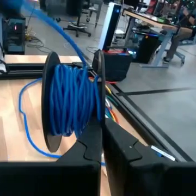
Q: Looking at this photo, would you say the black spool seen at (72, 100) is nearer to the camera than the spot at pixel (164, 75)? Return a boolean.
A: true
Q: Need depth of the spot at pixel (129, 132) from the camera.
A: 0.44 metres
Q: How much distance separates the camera from the spot at pixel (191, 146)?
A: 1.69 metres
Q: What depth does the camera see the spot at pixel (46, 157) at?
A: 0.32 metres
Q: Is the spot at pixel (124, 91) less than 1 metre from the camera? Return a boolean.
A: false
Q: Tell me the distance from the camera to the spot at pixel (183, 103).
A: 2.35 metres
